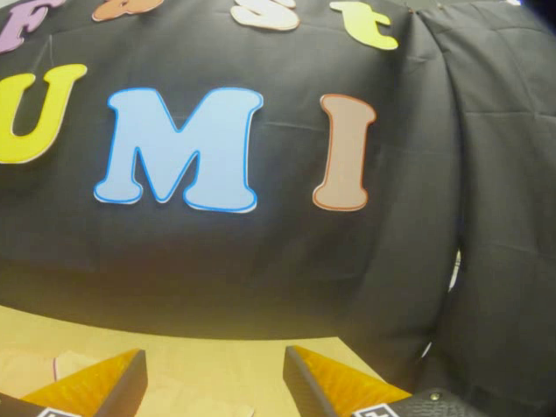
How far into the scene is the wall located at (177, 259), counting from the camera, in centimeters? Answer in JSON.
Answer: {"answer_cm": 55.7}
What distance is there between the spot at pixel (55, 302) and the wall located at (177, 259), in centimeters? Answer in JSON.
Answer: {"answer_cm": 34.5}
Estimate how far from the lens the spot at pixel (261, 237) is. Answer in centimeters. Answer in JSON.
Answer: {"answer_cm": 60.2}
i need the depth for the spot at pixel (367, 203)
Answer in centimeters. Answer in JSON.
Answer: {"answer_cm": 66.9}
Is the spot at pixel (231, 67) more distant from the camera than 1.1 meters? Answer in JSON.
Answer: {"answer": false}
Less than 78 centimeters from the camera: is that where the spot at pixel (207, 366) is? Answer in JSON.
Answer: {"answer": true}
